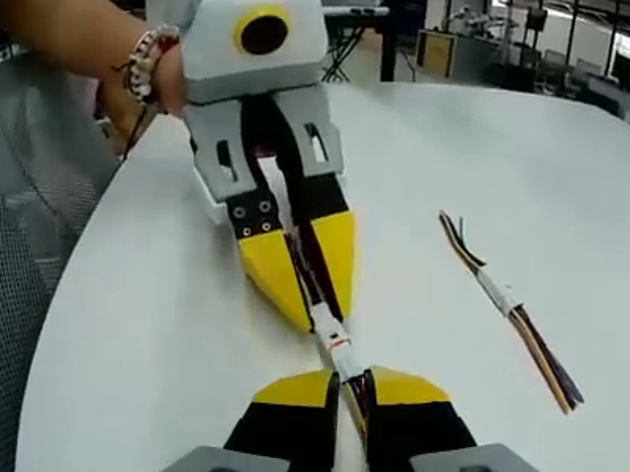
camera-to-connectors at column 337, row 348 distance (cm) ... 13.8
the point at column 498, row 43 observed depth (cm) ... 392.8
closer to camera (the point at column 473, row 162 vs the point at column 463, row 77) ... point at column 473, row 162
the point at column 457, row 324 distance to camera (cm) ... 15.9
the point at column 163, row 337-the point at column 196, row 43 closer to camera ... point at column 196, row 43
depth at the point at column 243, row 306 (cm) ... 17.5
